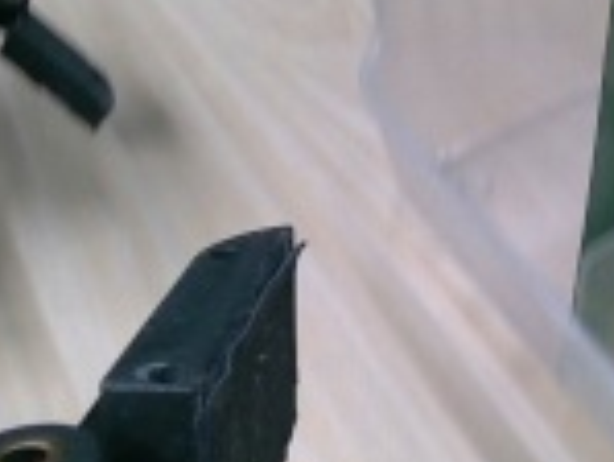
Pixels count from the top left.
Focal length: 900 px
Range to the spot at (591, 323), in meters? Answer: Around 0.207 m.
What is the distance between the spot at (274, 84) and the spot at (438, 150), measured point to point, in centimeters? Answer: Around 8.1 cm.
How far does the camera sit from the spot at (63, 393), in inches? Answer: Around 11.0 in.
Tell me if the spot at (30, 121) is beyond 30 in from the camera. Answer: Nope.
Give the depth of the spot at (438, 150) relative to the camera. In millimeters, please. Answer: Around 307 mm.
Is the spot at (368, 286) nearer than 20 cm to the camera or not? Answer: Nope.
